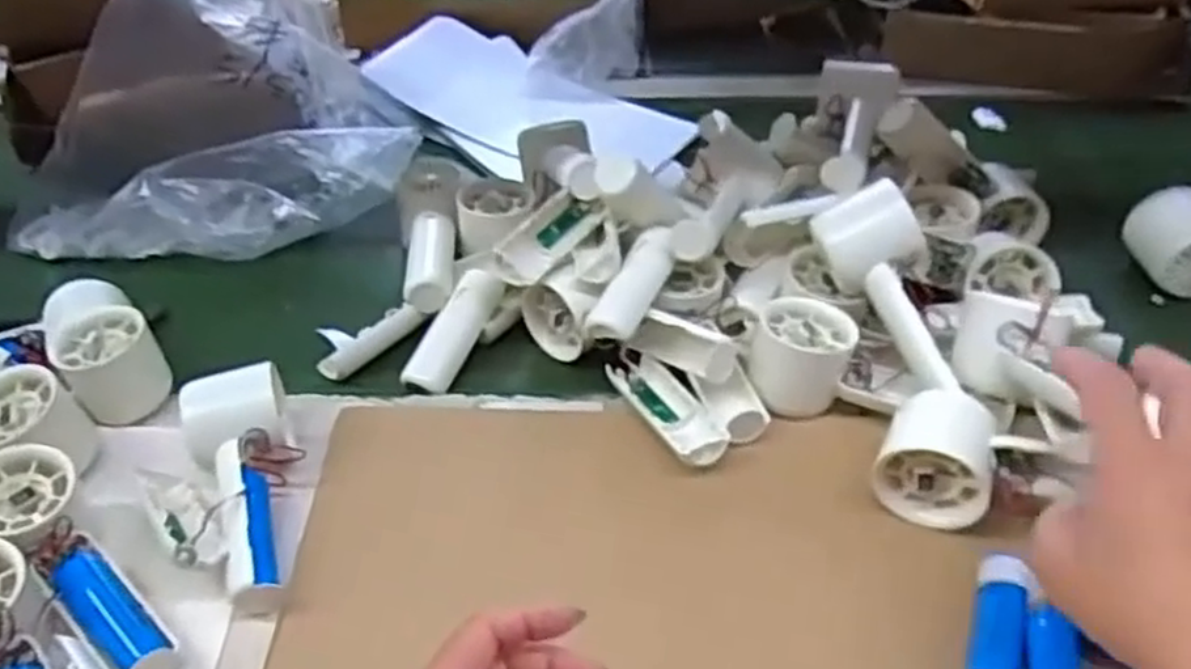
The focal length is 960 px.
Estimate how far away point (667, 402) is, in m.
0.57
